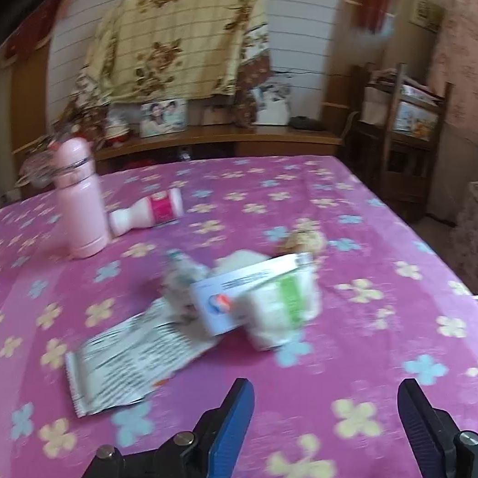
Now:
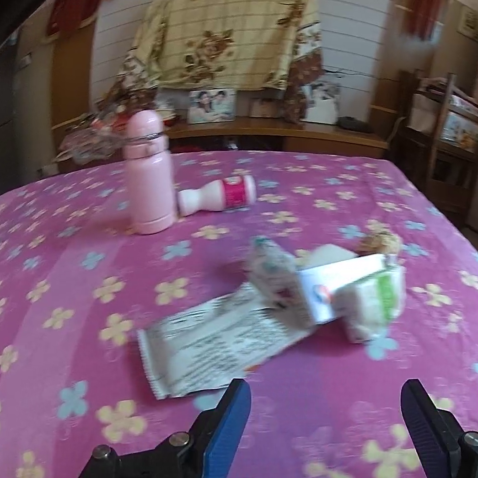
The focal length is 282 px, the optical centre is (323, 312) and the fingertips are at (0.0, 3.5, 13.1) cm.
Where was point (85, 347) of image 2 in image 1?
[30, 372]
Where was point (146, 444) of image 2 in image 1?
[76, 458]
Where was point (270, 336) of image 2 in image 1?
[173, 351]
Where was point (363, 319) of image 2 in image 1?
[263, 325]
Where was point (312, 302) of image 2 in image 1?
[208, 313]
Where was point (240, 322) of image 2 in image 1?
[144, 339]
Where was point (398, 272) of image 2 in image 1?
[306, 271]
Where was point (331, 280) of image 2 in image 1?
[233, 288]
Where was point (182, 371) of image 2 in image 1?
[96, 389]
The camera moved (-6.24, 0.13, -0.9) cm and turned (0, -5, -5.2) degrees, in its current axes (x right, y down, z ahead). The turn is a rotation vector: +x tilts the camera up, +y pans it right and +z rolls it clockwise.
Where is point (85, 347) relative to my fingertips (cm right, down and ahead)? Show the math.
In image 1: (30, 372)
Lens distortion: too large to triangulate
Estimated depth: about 19.3 cm
Right of the camera: about -22.5 cm
Down from the camera: about 3.3 cm
From the fingertips = (right, down, depth) - fingertips = (-22.5, 3.3, 19.3) - (0.0, 3.5, 13.1) = (-22.5, -0.2, 6.2) cm
Would closing now pinch that exact spot? no
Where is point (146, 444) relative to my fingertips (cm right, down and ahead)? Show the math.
In image 1: (76, 458)
Lens distortion: too large to triangulate
Estimated depth: about 15.6 cm
Right of the camera: about -12.8 cm
Down from the camera: about 9.5 cm
From the fingertips = (right, down, depth) - fingertips = (-12.8, 9.5, 15.6) - (0.0, 3.5, 13.1) = (-12.8, 6.0, 2.5) cm
Would closing now pinch that exact spot? no
